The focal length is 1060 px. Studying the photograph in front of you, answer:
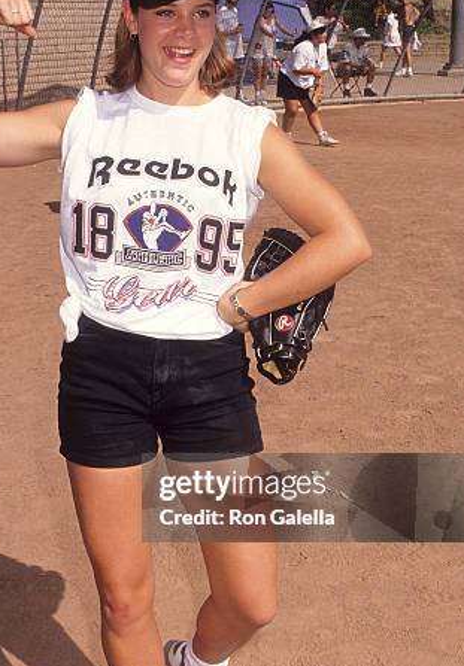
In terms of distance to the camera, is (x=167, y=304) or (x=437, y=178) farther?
(x=437, y=178)

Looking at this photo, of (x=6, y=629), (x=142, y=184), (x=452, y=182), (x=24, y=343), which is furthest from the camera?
(x=452, y=182)

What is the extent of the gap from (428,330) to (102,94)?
4.69 m

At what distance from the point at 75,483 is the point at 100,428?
0.62 ft

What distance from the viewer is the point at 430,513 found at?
188 inches

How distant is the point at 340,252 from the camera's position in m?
2.56

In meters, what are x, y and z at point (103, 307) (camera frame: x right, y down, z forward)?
(-0.31, -0.06, 2.55)

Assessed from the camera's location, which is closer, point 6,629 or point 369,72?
point 6,629

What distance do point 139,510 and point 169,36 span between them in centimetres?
116

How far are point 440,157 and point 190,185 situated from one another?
12265 mm

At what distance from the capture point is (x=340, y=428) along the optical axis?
5.47 meters

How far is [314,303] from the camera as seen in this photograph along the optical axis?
2783mm

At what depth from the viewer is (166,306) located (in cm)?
254

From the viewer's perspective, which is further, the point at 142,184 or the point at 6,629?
the point at 6,629

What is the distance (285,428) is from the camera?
5.48 metres

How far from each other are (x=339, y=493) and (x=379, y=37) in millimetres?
33963

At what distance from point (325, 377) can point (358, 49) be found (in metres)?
16.8

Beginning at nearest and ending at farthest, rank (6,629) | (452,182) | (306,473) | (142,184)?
(142,184)
(6,629)
(306,473)
(452,182)

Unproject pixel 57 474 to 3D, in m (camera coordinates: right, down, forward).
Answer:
(-0.81, 0.66, 4.92)

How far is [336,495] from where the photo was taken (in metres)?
4.90

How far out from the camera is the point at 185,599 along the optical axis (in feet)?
12.9

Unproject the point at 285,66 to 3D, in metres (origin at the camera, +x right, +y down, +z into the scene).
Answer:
(0.71, -3.53, 14.10)

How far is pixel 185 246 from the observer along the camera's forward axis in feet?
8.28
